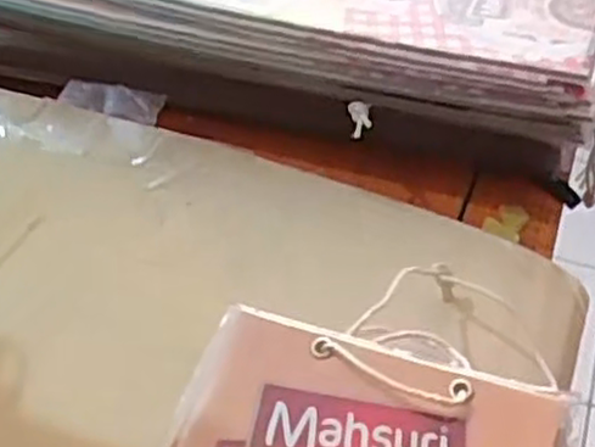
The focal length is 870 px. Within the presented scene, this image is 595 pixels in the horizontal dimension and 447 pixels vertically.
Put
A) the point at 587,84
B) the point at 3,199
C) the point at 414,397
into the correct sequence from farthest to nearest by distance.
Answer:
the point at 3,199 → the point at 587,84 → the point at 414,397

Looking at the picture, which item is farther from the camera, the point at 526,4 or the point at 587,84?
the point at 526,4

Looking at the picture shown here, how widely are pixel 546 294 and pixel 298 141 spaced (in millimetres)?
169

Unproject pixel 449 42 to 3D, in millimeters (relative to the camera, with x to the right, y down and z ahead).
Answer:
(80, -95, 453)

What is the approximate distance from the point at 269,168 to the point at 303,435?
0.637ft

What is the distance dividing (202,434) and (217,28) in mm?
251

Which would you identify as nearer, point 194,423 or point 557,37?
point 194,423

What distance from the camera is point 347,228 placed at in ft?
1.48

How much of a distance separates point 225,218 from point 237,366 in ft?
0.47

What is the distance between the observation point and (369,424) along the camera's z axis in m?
0.30

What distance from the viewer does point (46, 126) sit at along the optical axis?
49.1 cm

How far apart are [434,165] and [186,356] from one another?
184 mm

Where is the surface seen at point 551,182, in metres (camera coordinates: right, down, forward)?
(0.141, -0.023, 0.481)

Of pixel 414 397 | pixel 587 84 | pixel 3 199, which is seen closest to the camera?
pixel 414 397

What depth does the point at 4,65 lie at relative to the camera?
1.791 feet

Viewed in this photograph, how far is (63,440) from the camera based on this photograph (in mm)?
365

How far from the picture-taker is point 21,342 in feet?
1.31

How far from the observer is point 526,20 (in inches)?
18.35

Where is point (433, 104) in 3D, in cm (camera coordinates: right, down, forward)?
(7.1, -6.2, 45.2)

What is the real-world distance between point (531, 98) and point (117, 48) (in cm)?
24.0

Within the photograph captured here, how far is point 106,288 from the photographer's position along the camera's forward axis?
431 mm

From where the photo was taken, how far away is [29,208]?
1.526 ft
